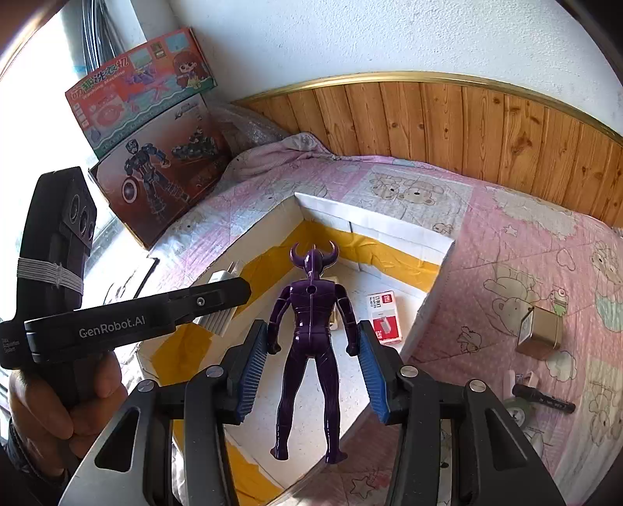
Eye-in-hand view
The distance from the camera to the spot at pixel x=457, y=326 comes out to 10.1 in.
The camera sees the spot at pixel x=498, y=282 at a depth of 10.6 in.
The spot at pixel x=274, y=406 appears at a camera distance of 10.2 in.
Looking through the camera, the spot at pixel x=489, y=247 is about 12.2 in away.
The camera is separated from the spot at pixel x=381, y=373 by 3.0 in.
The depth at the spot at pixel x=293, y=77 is 19.6 in.
